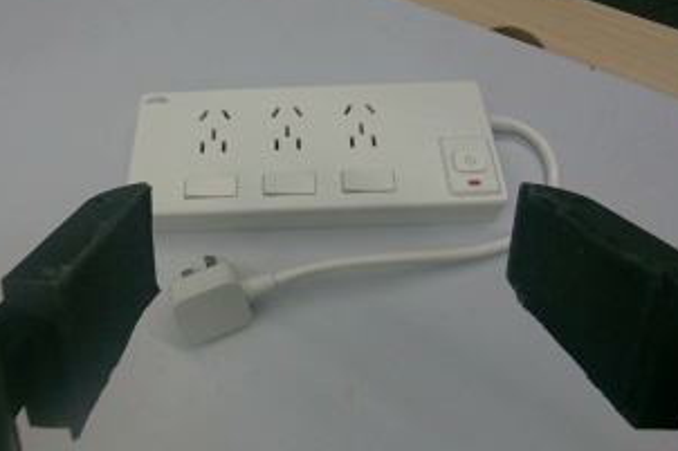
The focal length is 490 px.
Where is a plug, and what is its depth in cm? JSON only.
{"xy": [209, 297], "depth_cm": 23.4}
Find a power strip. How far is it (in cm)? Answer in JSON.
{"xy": [324, 155], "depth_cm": 28.0}
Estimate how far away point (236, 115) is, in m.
0.30
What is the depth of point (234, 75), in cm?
34.4
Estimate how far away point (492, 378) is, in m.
0.24
